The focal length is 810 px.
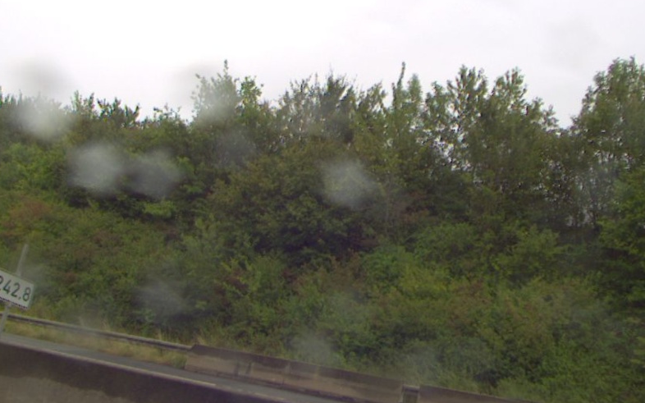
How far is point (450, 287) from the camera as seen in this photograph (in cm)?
3334

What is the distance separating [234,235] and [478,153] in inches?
458

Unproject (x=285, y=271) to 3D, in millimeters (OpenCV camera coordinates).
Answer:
(-1663, 2964, 35606)

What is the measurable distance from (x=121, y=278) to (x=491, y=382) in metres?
18.1

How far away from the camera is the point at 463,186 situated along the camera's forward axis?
1595 inches

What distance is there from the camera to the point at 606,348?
2800 cm

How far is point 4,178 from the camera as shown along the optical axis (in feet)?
167

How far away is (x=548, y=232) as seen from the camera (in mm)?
33994

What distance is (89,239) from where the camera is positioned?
39.6 meters

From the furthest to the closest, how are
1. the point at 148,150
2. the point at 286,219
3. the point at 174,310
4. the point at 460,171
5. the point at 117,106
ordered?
the point at 117,106 > the point at 148,150 > the point at 460,171 > the point at 286,219 > the point at 174,310

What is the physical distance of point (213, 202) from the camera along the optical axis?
39.5 m

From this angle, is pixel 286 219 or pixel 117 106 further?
pixel 117 106

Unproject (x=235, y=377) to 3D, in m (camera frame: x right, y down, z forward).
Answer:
(-2.90, 5.63, 26.50)

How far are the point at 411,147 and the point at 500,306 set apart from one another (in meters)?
10.4

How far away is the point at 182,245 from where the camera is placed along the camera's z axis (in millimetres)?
40899

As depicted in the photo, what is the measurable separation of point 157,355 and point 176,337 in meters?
4.56

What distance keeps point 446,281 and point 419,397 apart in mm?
8256

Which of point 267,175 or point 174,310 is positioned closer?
point 174,310

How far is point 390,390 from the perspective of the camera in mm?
24020

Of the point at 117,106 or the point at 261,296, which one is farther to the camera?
the point at 117,106

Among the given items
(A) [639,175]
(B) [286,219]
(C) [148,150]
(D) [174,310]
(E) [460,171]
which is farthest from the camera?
(C) [148,150]

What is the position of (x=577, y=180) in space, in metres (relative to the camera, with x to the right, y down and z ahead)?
(10.59, -0.78, 34.62)

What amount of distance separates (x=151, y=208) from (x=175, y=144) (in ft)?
14.0
